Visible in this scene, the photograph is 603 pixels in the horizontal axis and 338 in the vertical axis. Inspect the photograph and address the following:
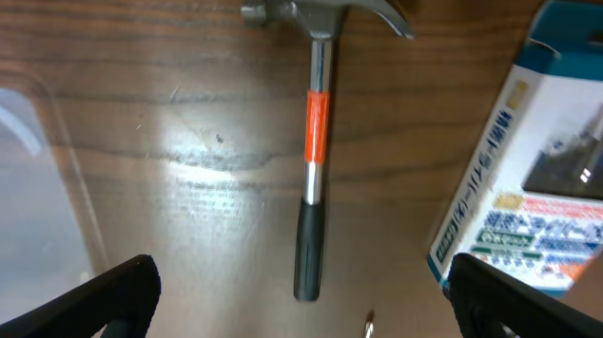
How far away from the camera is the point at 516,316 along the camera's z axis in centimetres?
6.8

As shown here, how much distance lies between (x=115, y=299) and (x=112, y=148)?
0.353 ft

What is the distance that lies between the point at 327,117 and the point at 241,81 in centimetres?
4.4

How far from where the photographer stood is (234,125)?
0.151 meters

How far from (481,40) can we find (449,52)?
0.046ft

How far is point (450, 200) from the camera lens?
0.175 metres

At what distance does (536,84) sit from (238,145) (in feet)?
0.434

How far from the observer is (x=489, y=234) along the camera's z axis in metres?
0.157

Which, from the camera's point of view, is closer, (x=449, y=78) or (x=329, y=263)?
(x=449, y=78)

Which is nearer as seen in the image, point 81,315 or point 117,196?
point 81,315

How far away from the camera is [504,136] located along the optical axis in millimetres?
137

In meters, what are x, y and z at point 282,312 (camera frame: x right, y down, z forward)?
(-0.014, 0.105, 0.224)

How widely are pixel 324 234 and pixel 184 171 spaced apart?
0.088m

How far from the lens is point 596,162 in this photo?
5.76 inches

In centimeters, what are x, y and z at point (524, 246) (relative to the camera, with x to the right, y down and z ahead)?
(11.6, 4.0, 16.0)

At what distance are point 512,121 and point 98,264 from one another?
0.814 feet

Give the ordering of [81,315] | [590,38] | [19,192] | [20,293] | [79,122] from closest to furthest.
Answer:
[81,315]
[590,38]
[79,122]
[19,192]
[20,293]

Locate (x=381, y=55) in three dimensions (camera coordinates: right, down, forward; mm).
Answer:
(35, -50, 135)

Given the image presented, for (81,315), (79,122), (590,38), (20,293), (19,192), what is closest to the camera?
(81,315)

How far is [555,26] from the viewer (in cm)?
12.8

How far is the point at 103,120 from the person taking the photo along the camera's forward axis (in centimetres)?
15.0

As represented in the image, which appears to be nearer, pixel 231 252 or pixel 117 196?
pixel 117 196

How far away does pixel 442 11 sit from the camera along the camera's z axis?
127mm
